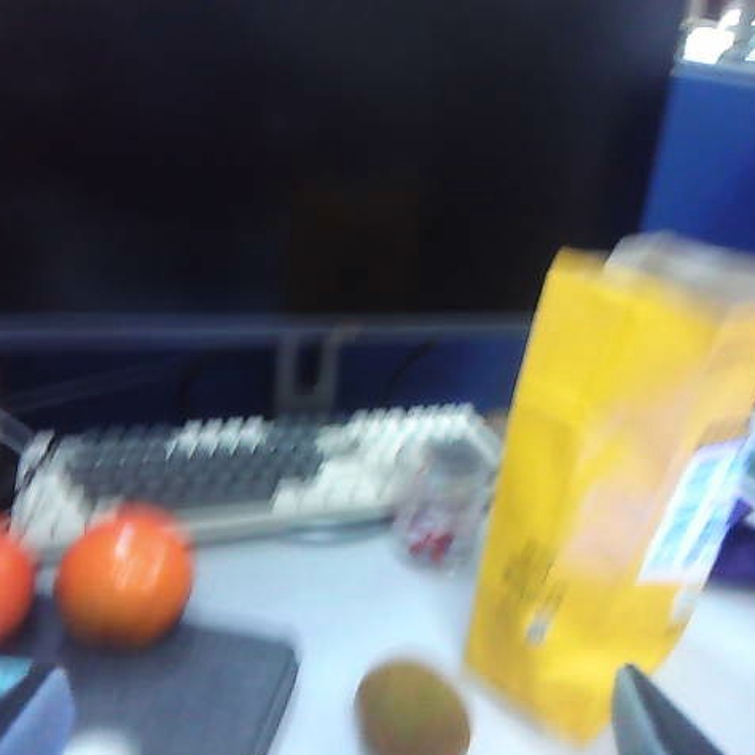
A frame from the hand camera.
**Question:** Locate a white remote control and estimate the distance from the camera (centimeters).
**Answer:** Not in view

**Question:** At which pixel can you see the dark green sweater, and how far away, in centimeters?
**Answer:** Not found

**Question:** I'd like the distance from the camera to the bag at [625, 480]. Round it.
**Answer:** 38 cm

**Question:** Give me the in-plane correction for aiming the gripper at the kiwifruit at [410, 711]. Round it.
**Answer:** 1 cm to the right / 27 cm down

